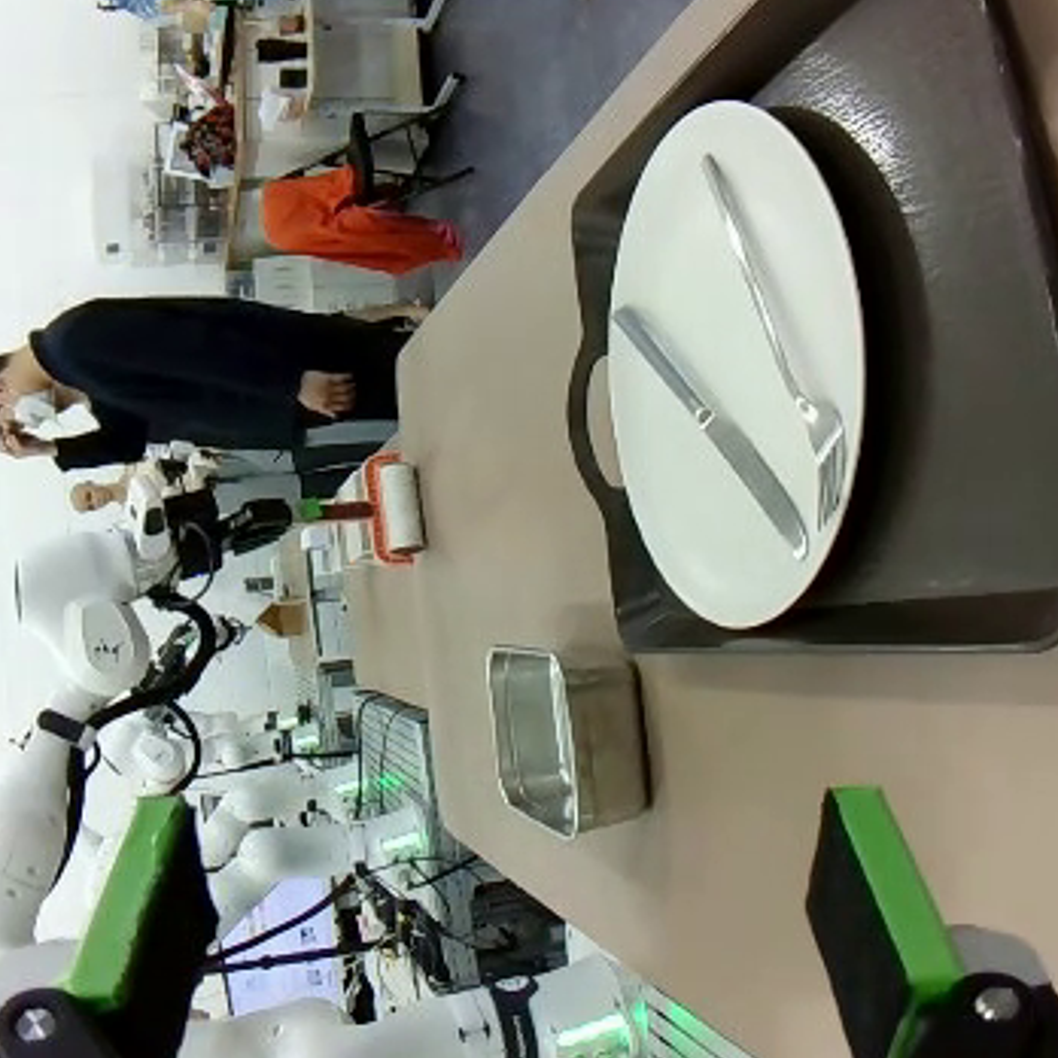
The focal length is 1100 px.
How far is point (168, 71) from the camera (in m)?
3.731
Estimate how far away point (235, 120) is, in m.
3.818
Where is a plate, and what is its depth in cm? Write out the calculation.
Position in the image: (743, 360)
Opposite edges: (737, 101), (737, 627)
Apparent size = 627 − 101 = 526 px
Real size ≈ 25.6 cm
Distance = focal length × real size / apparent size = 1100 × 25.6 / 526 = 53.5 cm
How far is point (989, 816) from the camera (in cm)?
39.6
